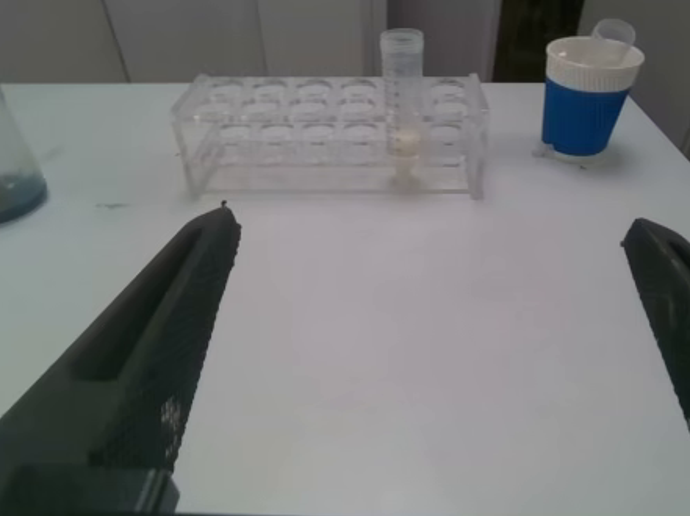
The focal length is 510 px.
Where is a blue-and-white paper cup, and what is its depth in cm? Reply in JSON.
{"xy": [585, 88], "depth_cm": 40.8}
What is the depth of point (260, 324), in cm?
30.8
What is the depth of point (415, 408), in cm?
26.3
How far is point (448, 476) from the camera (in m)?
0.235
